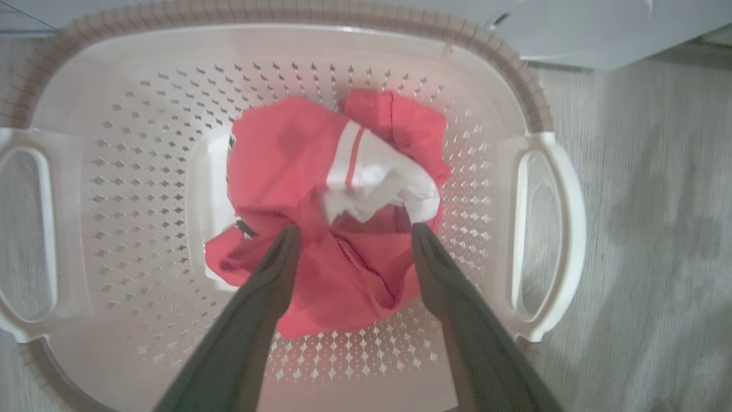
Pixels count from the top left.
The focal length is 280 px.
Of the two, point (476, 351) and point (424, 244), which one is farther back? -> point (424, 244)
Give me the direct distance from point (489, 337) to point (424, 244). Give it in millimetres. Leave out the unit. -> 38
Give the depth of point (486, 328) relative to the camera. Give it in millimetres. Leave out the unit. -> 62
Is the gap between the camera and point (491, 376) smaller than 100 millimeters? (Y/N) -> Y
